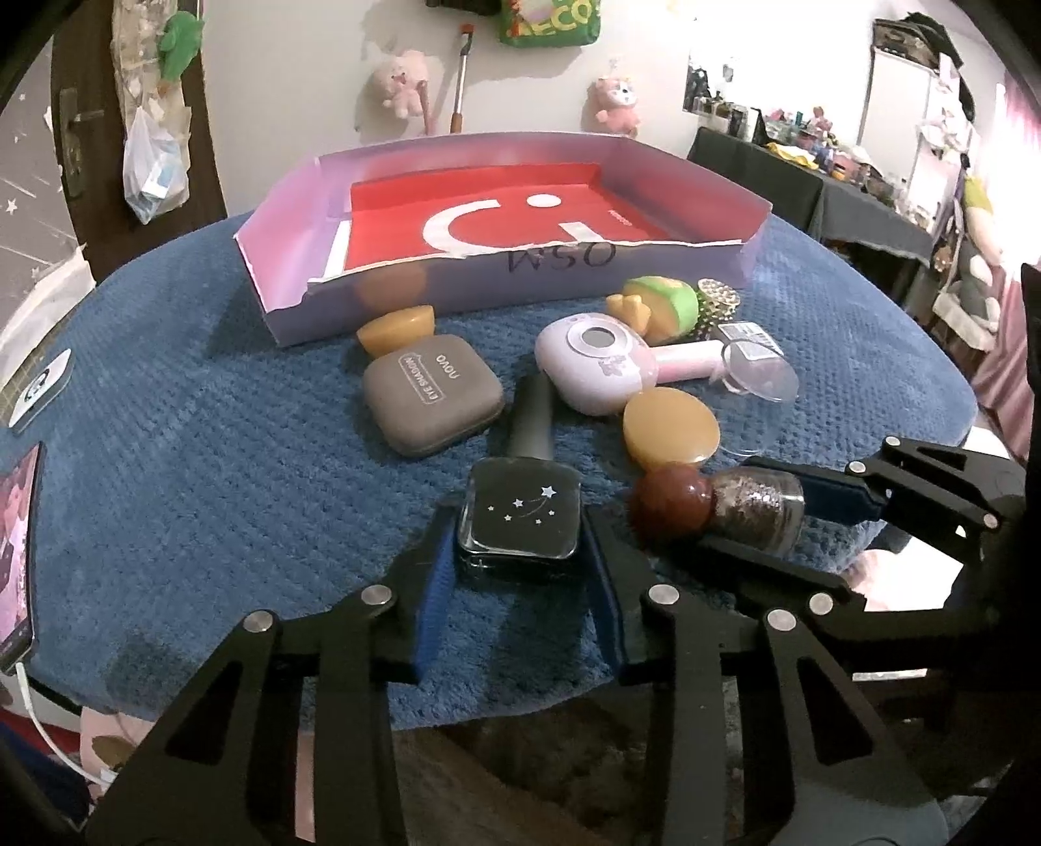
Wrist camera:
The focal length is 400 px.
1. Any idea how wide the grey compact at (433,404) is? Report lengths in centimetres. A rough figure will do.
approx. 5 cm
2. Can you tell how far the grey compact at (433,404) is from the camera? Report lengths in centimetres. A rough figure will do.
approx. 14 cm
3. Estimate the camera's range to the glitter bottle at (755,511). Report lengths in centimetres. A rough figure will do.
approx. 11 cm
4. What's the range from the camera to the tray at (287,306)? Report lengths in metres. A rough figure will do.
approx. 0.17 m
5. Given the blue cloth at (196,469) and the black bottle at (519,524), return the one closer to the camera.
the black bottle
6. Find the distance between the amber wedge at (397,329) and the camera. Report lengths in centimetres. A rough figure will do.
approx. 17 cm
